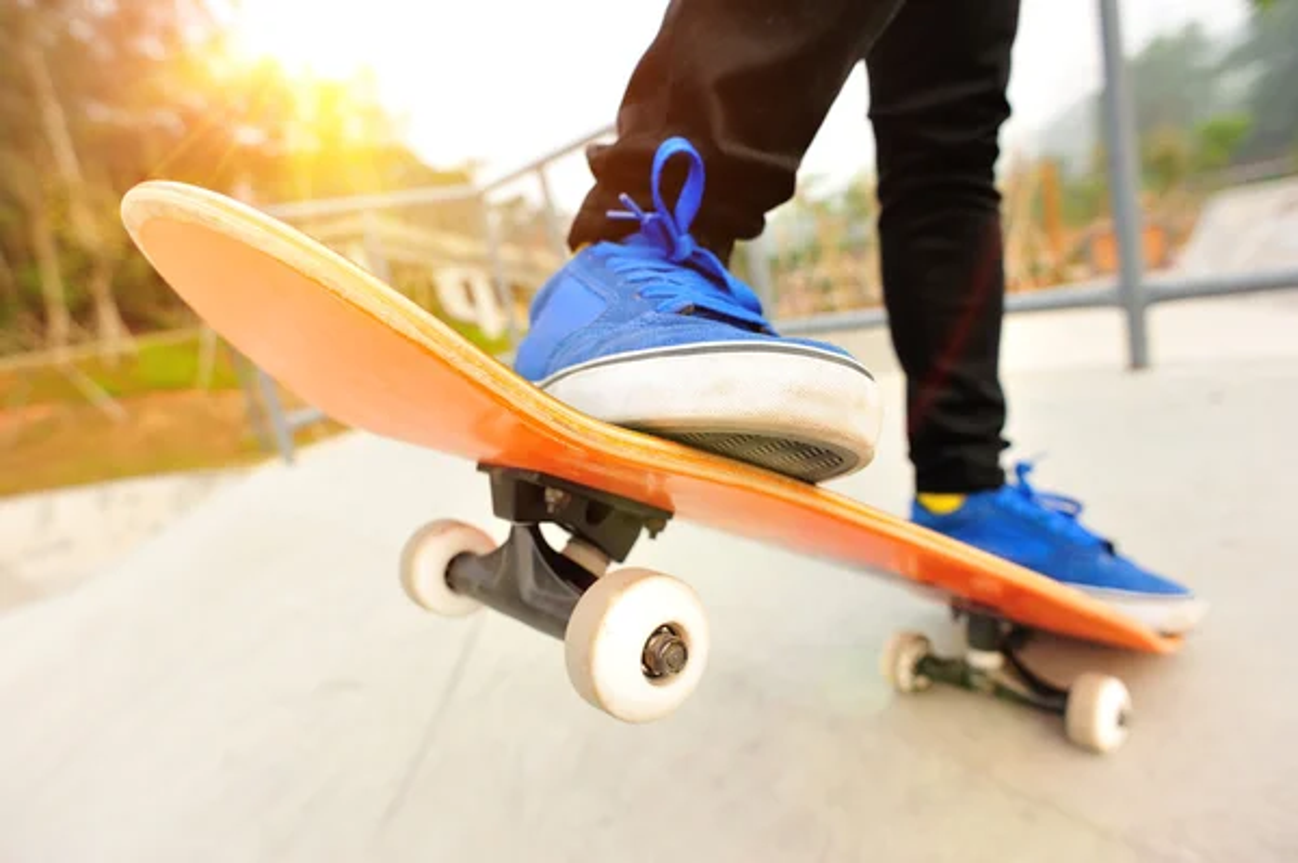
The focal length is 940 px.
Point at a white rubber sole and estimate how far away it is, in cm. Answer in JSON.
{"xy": [740, 403], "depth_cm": 38.4}
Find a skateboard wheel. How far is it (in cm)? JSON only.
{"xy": [637, 645], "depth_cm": 37.9}
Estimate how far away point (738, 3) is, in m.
0.43
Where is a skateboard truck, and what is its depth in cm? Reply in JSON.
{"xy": [572, 589], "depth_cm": 43.9}
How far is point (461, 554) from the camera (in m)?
0.51
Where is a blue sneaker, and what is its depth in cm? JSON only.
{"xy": [693, 351], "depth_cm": 38.8}
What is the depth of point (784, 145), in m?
0.45
